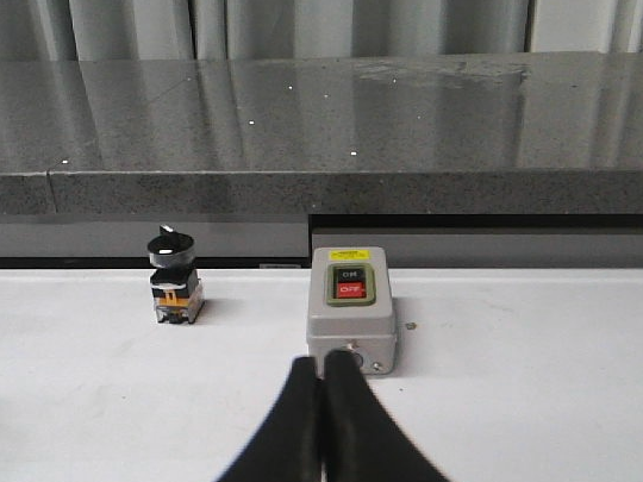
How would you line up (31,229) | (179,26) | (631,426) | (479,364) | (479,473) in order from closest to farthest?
(479,473), (631,426), (479,364), (31,229), (179,26)

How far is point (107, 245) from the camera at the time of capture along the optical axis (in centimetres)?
54.9

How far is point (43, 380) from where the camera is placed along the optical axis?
408 mm

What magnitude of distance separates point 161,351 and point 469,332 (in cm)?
23.1

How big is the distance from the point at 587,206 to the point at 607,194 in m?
0.018

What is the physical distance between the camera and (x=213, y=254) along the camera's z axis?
0.550m

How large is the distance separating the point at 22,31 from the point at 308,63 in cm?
57.6

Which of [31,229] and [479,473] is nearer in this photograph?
[479,473]

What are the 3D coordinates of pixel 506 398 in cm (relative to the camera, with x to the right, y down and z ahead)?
(11.9, 10.1, 38.1)

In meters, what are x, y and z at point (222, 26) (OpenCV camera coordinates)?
(-0.181, -0.390, 1.070)

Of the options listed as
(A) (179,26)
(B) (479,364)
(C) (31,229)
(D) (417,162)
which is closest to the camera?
(B) (479,364)

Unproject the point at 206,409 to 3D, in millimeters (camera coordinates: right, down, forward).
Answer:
(-74, 109, 379)

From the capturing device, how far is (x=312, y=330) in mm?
386

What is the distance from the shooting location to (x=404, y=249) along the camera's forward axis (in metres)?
0.537

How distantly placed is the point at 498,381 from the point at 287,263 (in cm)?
22.8

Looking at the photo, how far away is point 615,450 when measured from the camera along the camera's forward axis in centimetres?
34.0

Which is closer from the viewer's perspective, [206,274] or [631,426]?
[631,426]

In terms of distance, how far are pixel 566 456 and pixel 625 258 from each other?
0.835ft

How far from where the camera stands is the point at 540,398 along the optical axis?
14.97 inches

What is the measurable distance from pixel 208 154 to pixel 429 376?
0.956ft

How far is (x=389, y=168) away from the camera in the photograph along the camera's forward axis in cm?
49.8

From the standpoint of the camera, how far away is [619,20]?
1018 mm

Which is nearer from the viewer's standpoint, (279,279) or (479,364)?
(479,364)
